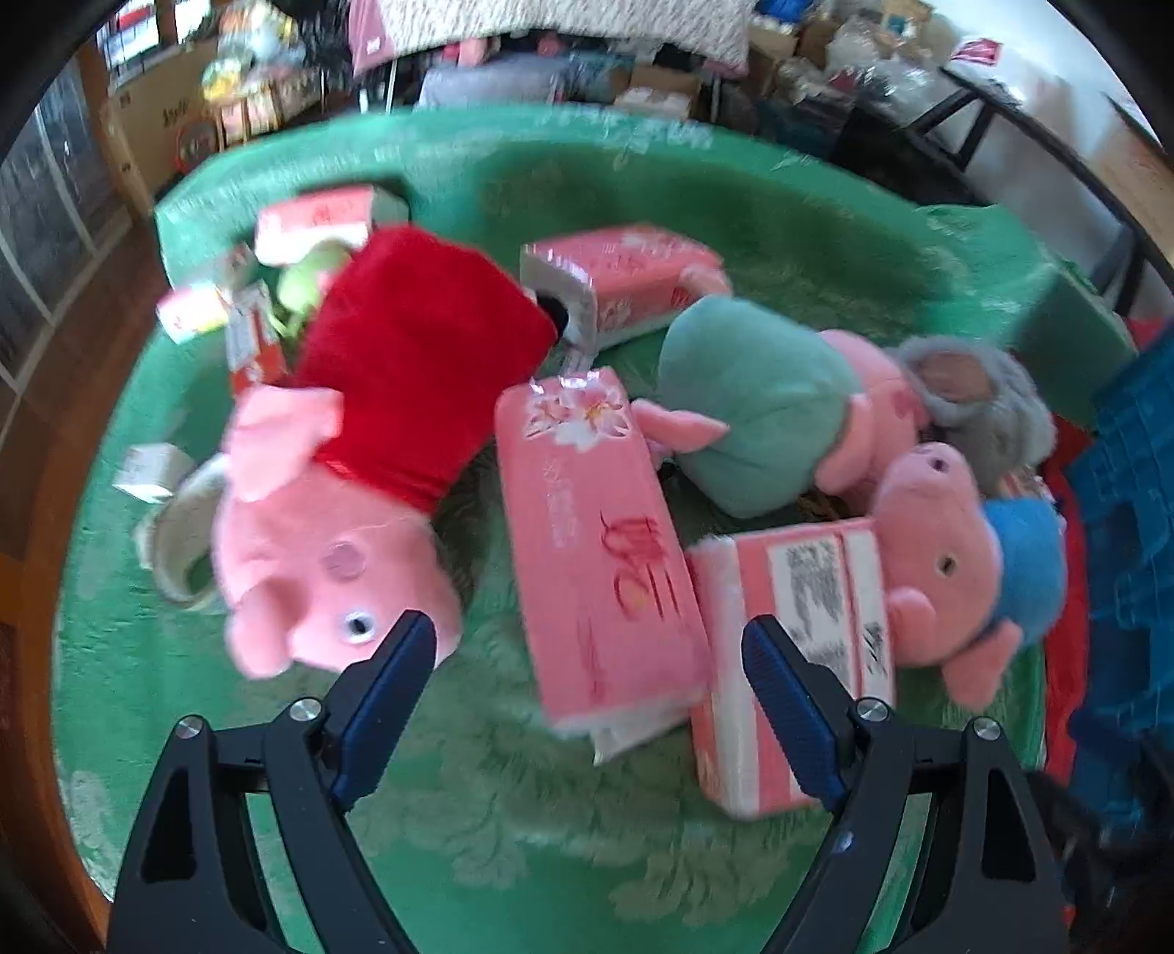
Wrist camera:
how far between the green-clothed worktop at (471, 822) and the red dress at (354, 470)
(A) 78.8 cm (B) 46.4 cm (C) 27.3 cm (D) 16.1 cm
D
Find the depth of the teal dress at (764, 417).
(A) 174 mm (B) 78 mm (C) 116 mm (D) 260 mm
A
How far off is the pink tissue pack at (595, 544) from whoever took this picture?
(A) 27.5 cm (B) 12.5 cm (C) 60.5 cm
B
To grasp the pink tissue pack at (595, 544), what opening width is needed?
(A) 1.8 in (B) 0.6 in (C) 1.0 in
A
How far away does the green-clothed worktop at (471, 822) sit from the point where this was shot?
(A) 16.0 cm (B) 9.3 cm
A
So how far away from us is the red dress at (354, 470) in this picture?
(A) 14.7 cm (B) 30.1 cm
A
